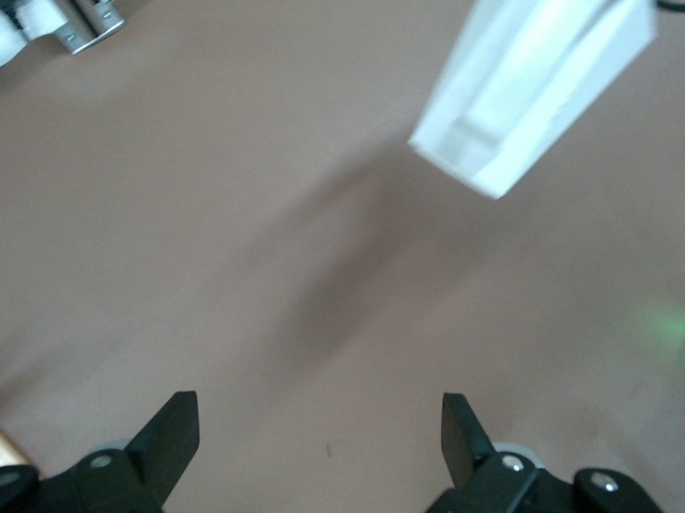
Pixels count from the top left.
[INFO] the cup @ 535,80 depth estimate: 295 millimetres
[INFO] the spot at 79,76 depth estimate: 566 millimetres
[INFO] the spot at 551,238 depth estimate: 661 millimetres
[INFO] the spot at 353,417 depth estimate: 589 millimetres
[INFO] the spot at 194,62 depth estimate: 593 millimetres
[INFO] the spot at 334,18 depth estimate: 632 millimetres
